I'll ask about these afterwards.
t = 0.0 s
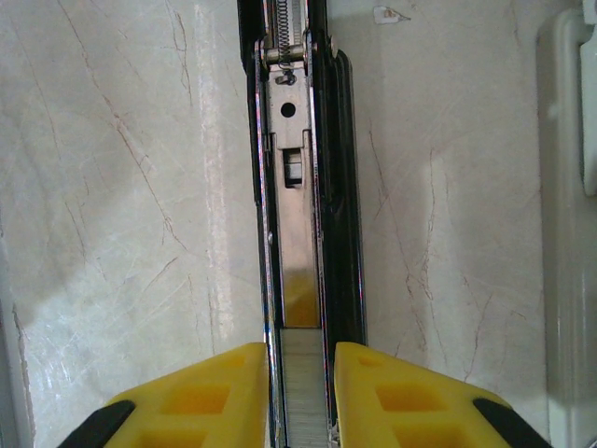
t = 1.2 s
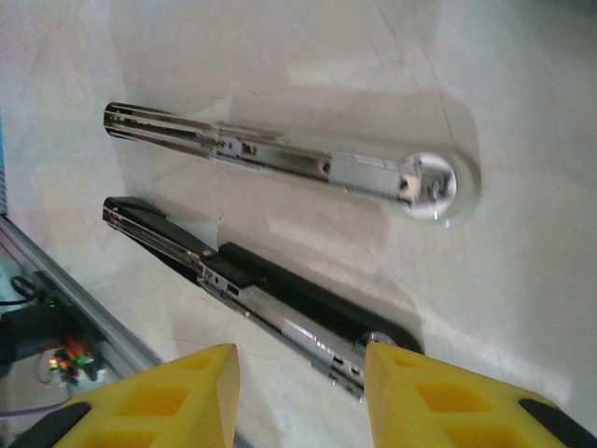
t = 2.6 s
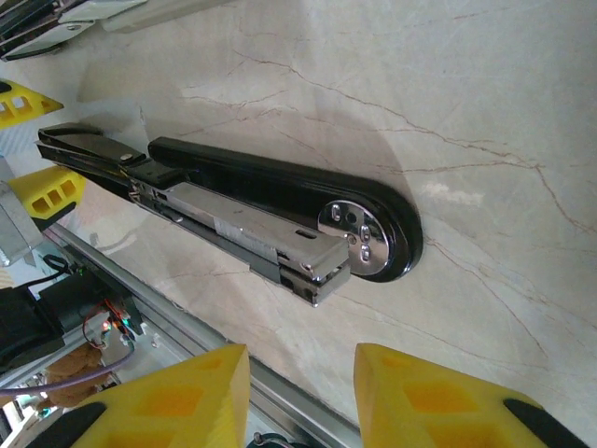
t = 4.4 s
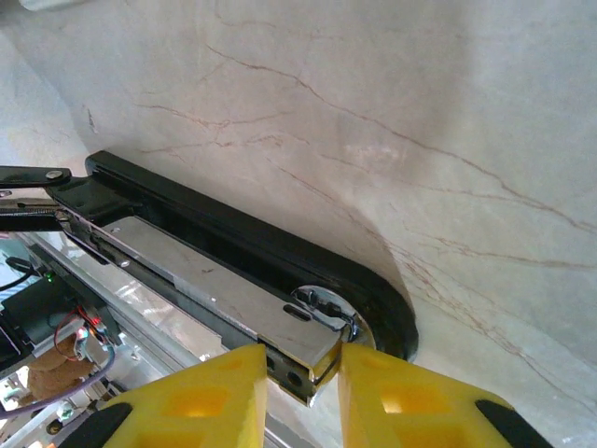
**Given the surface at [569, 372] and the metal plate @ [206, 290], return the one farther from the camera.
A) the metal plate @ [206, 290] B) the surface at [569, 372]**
A

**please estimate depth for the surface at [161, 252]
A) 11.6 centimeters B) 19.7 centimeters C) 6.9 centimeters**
A

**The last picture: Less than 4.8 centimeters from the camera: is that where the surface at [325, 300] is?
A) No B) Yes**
A

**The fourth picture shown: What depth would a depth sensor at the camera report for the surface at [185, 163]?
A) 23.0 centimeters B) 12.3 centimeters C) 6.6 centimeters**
B

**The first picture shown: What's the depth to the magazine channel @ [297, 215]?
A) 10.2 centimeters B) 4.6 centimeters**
A

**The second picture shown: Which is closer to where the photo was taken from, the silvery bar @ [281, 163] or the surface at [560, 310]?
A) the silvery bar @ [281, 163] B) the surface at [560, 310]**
B

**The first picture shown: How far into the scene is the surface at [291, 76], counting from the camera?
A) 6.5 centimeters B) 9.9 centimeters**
B

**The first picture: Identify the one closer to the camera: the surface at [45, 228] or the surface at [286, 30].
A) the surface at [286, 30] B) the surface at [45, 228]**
A

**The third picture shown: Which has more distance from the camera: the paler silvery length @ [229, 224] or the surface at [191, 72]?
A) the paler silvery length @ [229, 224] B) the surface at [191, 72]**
B

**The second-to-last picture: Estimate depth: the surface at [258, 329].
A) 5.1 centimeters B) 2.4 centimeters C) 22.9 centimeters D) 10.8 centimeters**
C

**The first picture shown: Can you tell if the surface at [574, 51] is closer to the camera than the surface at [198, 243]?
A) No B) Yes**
B

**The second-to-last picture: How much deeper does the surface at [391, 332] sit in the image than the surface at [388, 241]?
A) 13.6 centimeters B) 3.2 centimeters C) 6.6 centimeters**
B

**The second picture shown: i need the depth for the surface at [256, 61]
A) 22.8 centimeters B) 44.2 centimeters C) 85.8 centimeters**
A

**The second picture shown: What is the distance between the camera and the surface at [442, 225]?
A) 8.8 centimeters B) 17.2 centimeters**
B

